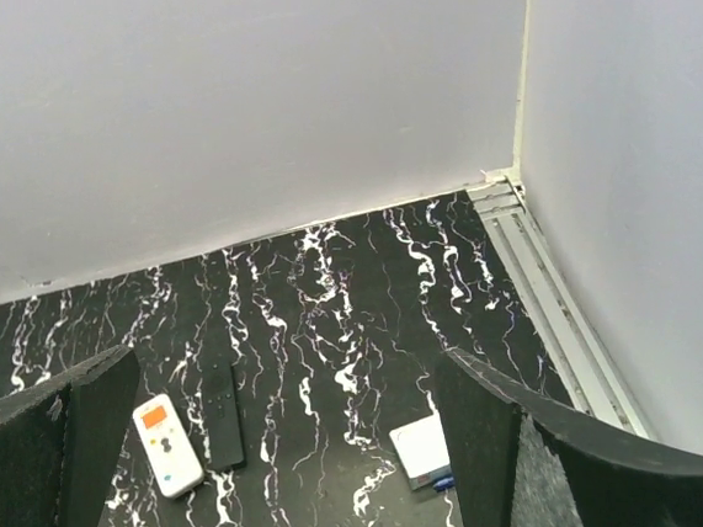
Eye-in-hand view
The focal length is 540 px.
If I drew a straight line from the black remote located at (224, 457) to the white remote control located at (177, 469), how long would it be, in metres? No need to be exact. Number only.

0.05

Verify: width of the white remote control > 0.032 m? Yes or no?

Yes.

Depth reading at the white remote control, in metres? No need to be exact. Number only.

0.60

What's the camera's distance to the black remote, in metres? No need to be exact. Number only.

0.61

